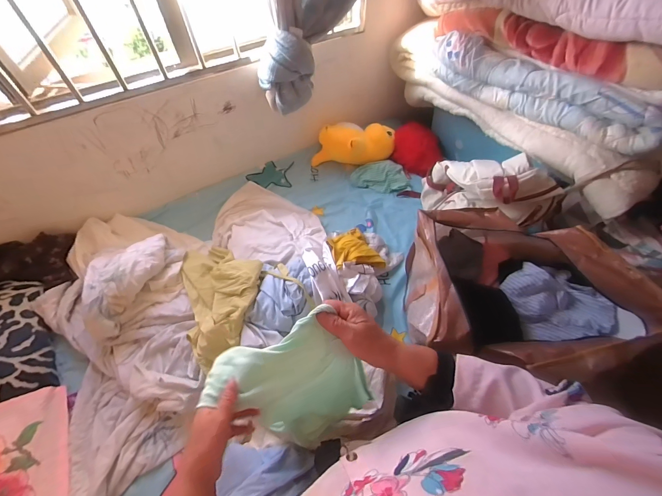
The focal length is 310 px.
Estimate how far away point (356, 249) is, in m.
1.017
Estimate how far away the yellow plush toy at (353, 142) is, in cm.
128.2
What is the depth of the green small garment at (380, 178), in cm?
129.6
